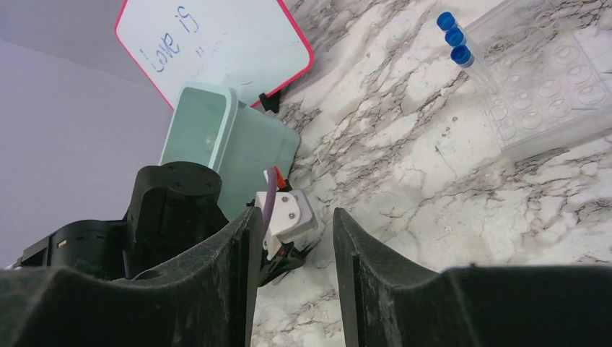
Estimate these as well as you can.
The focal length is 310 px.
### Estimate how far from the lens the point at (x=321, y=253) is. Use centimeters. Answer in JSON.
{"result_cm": 42.9}

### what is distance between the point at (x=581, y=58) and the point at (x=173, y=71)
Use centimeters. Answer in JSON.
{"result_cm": 64.5}

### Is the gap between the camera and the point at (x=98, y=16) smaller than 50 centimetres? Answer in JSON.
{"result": false}

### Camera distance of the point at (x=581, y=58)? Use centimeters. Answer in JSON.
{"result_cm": 25.6}

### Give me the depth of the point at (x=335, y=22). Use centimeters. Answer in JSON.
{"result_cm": 49.9}

